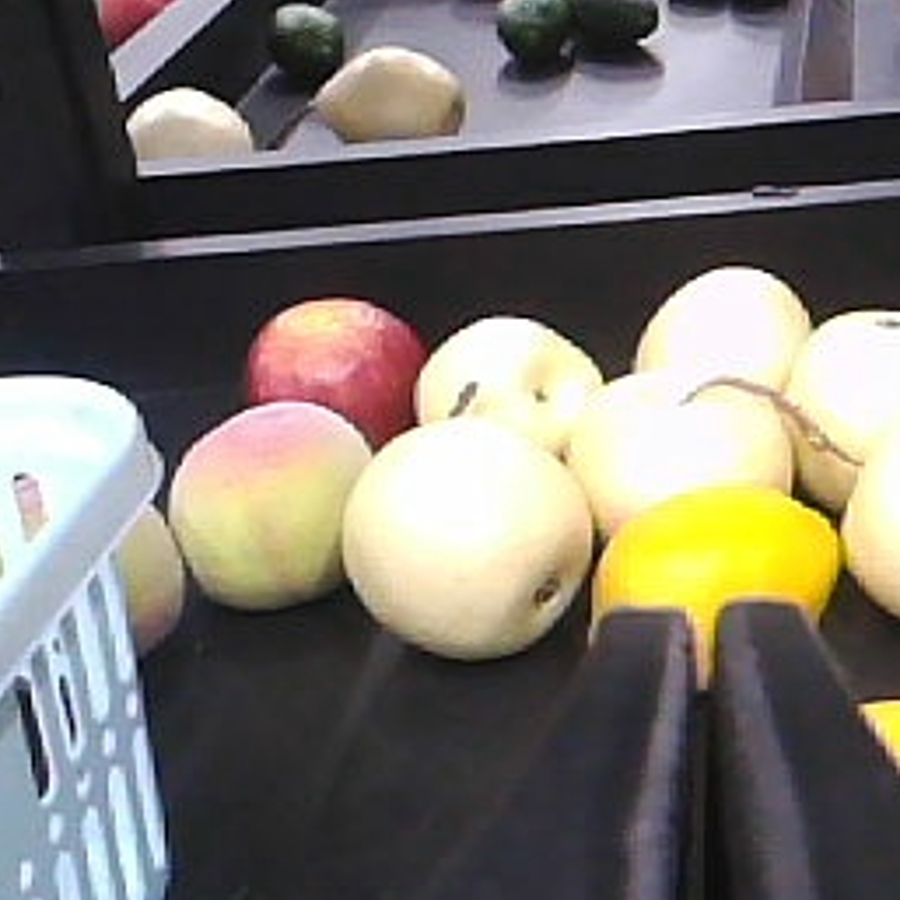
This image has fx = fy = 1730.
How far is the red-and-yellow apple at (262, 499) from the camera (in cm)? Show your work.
Actual span ≈ 7.8 cm
Edges: (238, 606), (286, 401)
Span in the image = √((286 - 238)² + (606 - 401)²) = 211 px
Distance = focal length · actual span / span in the image = 1730 · 7.8 / 211 = 64.0 cm
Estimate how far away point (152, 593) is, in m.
0.612
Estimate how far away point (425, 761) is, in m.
0.560
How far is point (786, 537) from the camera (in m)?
0.567
